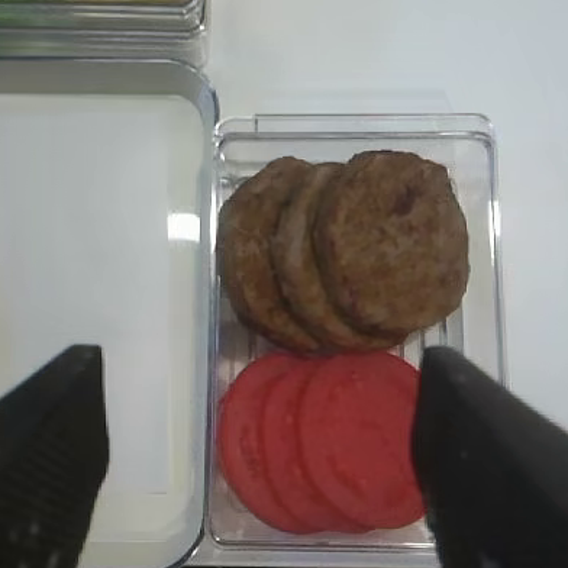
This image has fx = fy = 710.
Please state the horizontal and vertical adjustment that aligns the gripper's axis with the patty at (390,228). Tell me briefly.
Go 6.1 cm right and 4.2 cm down.
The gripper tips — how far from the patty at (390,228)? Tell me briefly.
21.7 cm, roughly.
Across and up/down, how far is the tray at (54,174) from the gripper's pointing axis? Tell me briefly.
Move 11.2 cm left and 3.4 cm down.
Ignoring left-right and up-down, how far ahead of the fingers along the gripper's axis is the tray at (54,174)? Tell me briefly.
I'd say 27.0 cm.
